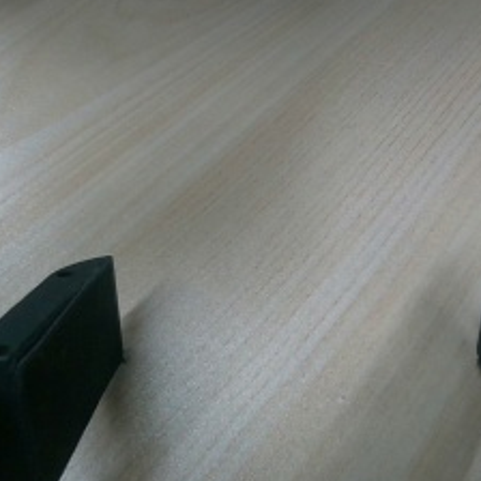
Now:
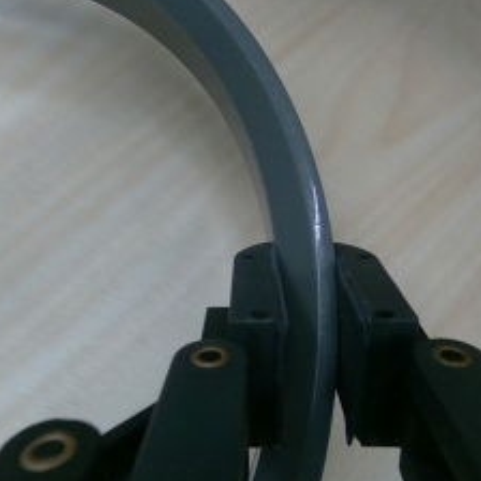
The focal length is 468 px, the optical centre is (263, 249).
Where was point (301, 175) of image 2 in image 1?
moved
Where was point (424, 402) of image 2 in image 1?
on the gripper
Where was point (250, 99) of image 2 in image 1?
moved
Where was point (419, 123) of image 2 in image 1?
[16, 144]
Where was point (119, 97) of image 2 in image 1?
out of view
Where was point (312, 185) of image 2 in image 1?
moved
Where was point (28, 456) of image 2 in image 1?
on the gripper
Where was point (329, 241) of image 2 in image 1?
moved
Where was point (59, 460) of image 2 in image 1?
on the gripper
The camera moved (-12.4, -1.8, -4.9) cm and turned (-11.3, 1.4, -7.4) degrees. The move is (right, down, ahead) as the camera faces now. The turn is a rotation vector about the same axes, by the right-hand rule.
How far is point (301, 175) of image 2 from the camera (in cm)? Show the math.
Same point in image 1: it moved, so can't triangulate
Estimated depth ≈ 9.4 cm
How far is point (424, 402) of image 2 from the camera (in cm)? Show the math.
Same point in image 1: it moves with the camera, so can't triangulate
Estimated depth ≈ 6.5 cm
